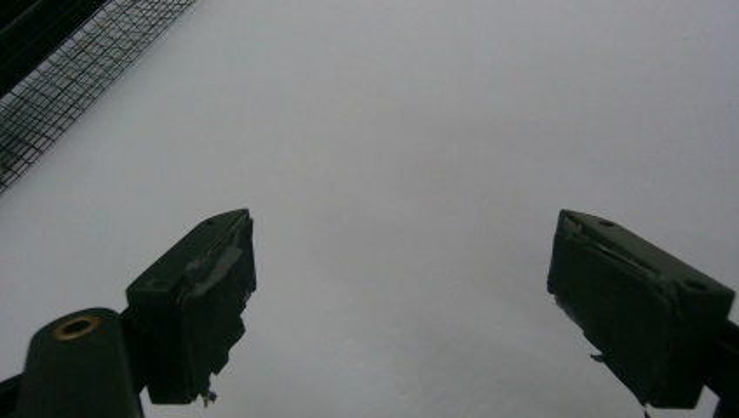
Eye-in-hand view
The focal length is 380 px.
**Question:** So how far away from us is pixel [347, 141] in this picture in cm? Number only.
**Answer:** 24.0

**Question:** What's the length of the vector from pixel [347, 141] to pixel [358, 47] in cm? Number only.
**Answer:** 9.1

**Question:** Checking: how far is pixel [358, 47] from my camera right now in cm? Number only.
**Answer:** 28.5

**Question:** What's the camera's distance to pixel [147, 357] in cm? Number only.
**Answer:** 6.6

**Question:** How far is pixel [542, 229] from me, looking through this camera in cm? Number only.
**Answer:** 17.7

**Question:** What's the depth of pixel [657, 133] in this frame in cm? Number only.
**Answer:** 18.5

